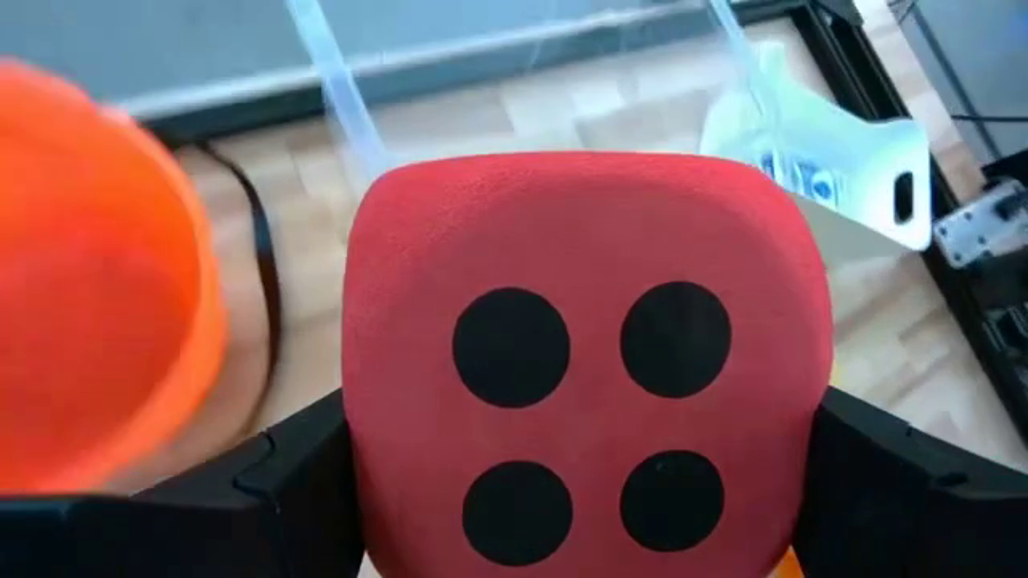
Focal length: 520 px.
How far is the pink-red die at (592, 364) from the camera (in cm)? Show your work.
Real span ≈ 7.3 cm
Edges: (344, 364), (831, 364)
Apparent span = 831 - 344 = 487 px
Distance from the camera = focal length * real span / apparent span = 520 * 7.3 / 487 = 7.8 cm
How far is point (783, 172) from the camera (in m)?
0.47
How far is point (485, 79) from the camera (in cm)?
40.8
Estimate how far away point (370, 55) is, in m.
0.38
